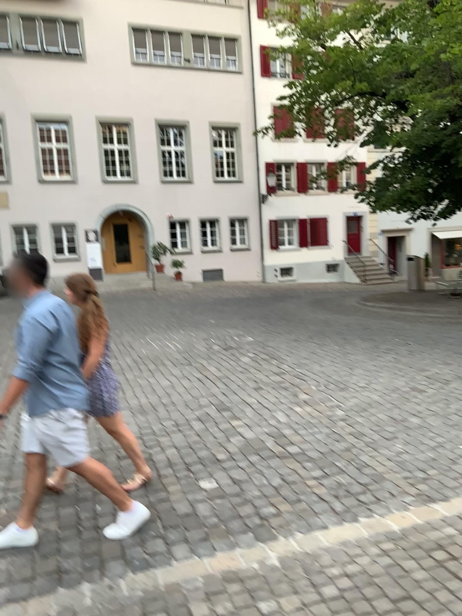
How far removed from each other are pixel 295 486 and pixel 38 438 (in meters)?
1.86

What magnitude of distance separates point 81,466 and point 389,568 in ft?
6.18

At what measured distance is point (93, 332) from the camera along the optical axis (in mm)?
3576

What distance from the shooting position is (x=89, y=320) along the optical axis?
3.58 meters

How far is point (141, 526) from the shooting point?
328 centimetres

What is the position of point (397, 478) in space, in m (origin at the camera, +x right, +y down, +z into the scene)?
(1.23, 1.29, 3.84)

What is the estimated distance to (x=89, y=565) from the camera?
295 centimetres

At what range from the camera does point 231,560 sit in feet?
9.68

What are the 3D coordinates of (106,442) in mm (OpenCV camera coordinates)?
(-1135, 1229, 4625)

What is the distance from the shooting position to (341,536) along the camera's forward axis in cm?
315

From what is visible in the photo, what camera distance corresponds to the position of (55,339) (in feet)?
9.44

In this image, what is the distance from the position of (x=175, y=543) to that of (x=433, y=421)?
2.91m

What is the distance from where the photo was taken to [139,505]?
137 inches

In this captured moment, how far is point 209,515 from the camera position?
11.3ft

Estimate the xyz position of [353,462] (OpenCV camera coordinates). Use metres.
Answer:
(0.98, 1.25, 4.13)
